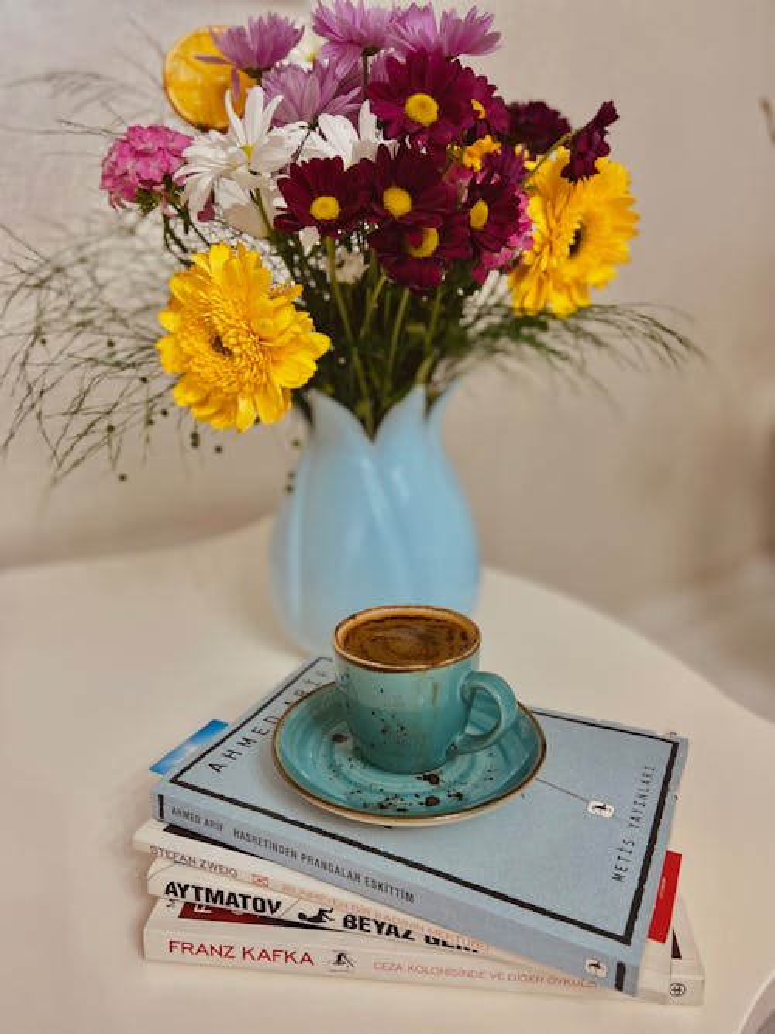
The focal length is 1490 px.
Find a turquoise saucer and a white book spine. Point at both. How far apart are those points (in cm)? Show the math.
Turquoise saucer: at (400, 794), depth ≈ 59.5 cm
White book spine: at (335, 909), depth ≈ 56.1 cm
Difference across the image ≈ 4.4 cm
Depth difference = 59.5 - 56.1 = 3.4 cm
Total distance = sqrt(difference across the image^2 + depth difference^2) = sqrt(4.4^2 + 3.4^2) = 5.6 cm
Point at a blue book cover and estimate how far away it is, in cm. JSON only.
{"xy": [478, 862], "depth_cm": 56.2}
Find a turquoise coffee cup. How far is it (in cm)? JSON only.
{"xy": [416, 685], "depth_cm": 58.8}
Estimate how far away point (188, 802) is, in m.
0.587
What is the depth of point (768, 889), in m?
0.615
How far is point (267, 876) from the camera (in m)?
0.568
